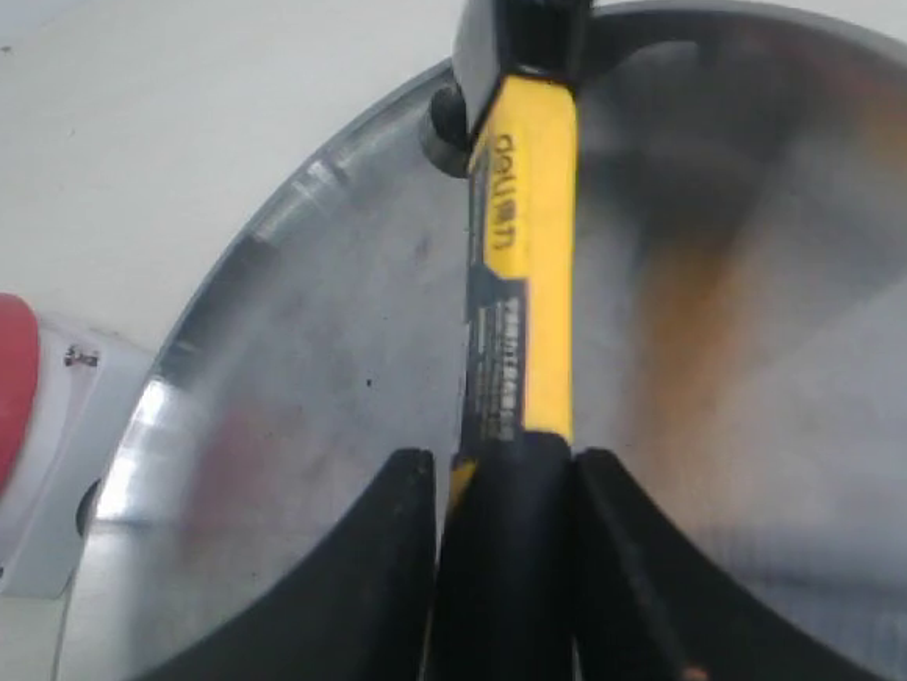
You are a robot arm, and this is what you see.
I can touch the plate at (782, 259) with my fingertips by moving 56 millimetres right, 25 millimetres up and 45 millimetres forward.
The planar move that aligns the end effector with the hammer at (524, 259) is 2 millimetres right and 40 millimetres up.
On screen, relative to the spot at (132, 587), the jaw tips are higher.
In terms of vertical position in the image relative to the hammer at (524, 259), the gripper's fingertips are further down.
